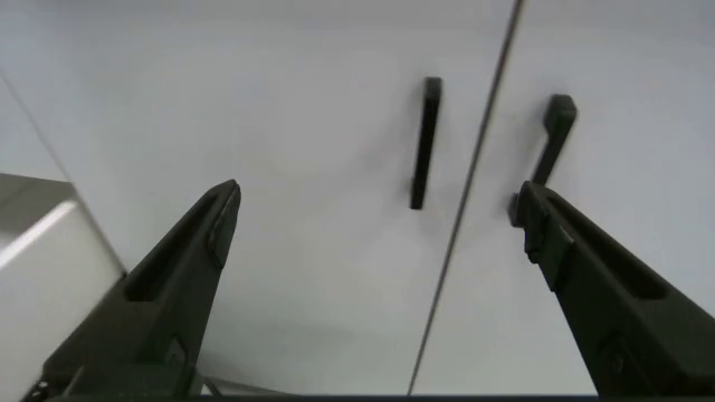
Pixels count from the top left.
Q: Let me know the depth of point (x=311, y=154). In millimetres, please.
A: 270 millimetres
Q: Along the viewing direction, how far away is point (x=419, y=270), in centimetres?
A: 33.1 centimetres
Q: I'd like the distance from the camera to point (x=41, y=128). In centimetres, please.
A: 30.4 centimetres
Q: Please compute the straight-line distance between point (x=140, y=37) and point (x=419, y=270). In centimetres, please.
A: 27.8 centimetres
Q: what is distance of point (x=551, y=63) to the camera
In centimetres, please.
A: 20.2 centimetres
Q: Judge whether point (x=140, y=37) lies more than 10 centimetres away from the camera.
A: yep
